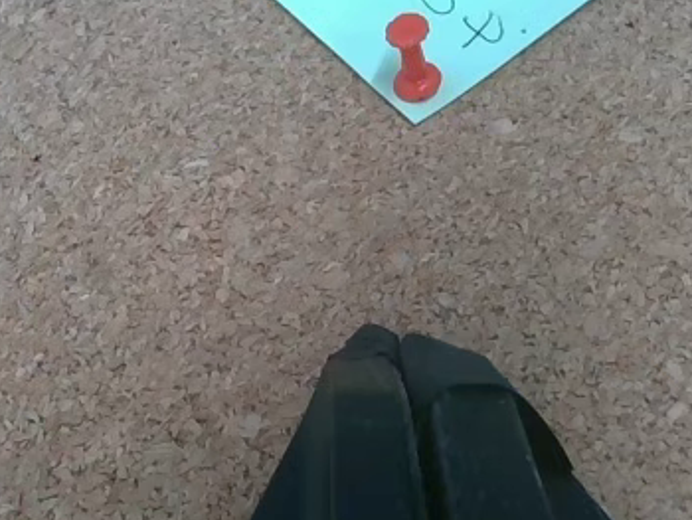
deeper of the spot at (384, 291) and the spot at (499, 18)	spot at (499, 18)
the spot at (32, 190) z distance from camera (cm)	12
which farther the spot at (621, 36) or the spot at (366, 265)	spot at (621, 36)
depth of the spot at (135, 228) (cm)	12
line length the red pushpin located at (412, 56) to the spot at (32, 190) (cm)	6
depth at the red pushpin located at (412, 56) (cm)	12
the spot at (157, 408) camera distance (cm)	10
